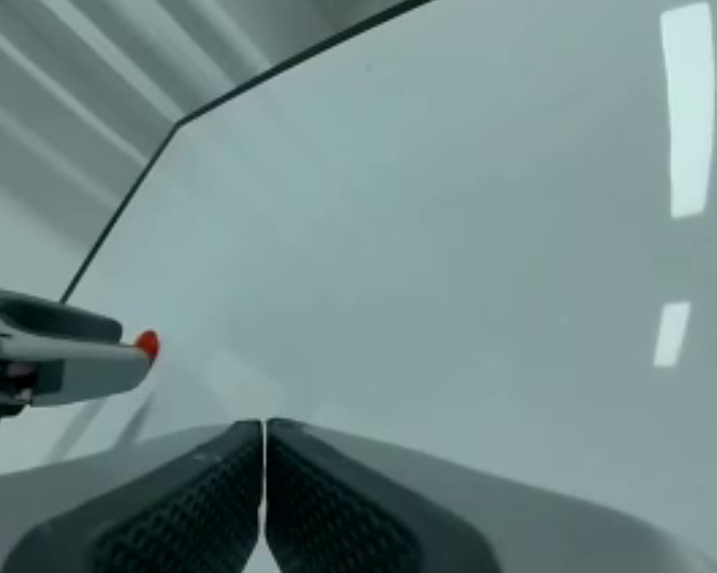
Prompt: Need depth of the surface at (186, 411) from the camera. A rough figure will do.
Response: 0.23 m.

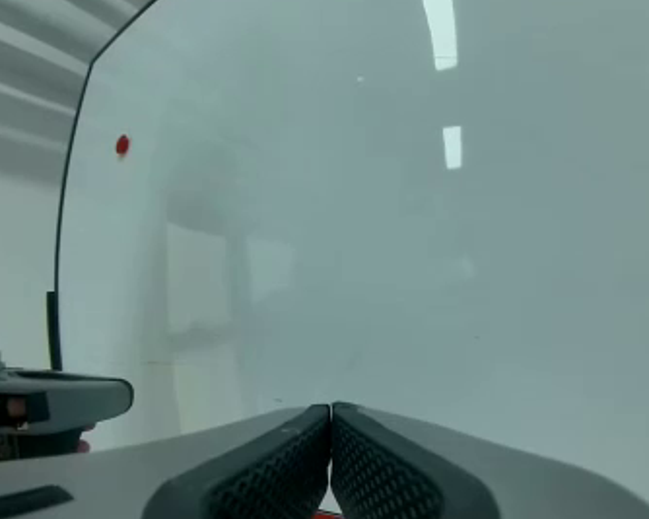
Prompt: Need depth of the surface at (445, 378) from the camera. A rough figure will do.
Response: 0.18 m.

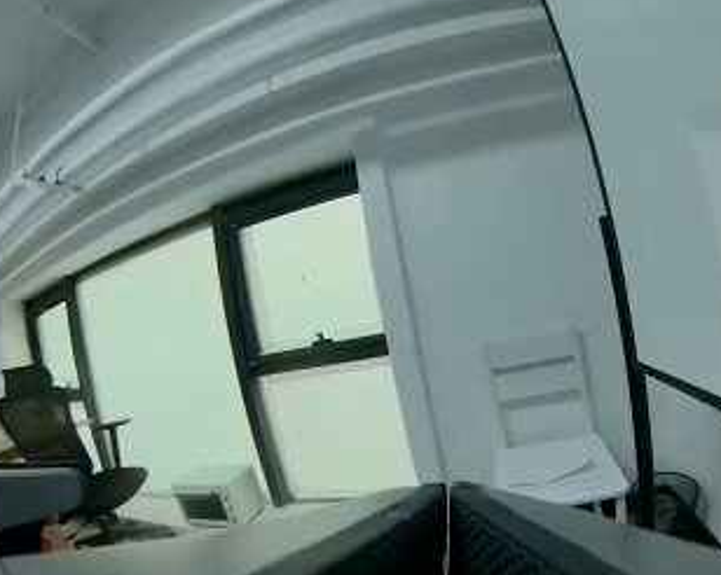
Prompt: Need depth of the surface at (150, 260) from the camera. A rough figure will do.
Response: 2.28 m.

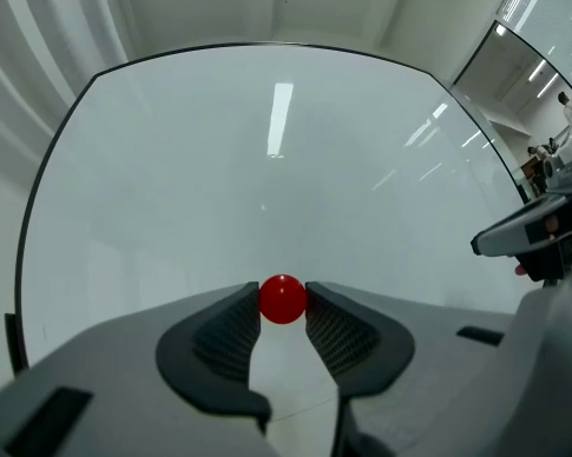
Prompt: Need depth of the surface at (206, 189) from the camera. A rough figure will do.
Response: 0.19 m.

